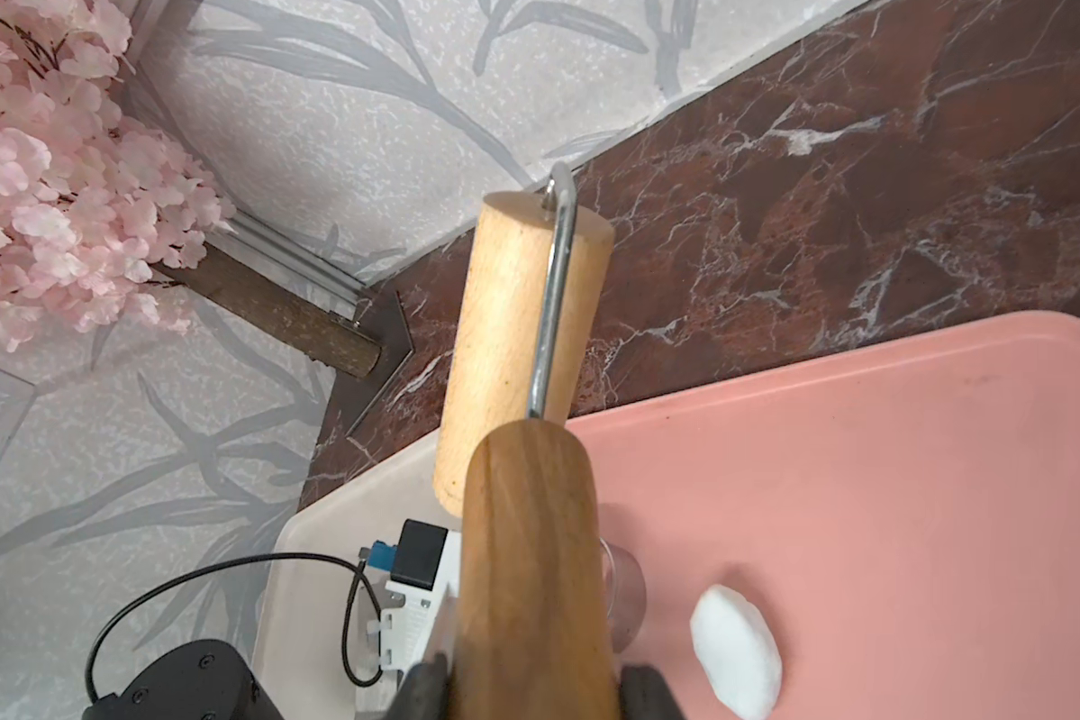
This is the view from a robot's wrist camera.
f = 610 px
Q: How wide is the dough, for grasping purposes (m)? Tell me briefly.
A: About 0.039 m, judging by the image.
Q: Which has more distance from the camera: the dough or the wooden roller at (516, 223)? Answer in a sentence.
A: The farther one is the dough.
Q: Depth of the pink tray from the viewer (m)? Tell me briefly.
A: About 0.305 m from the camera.
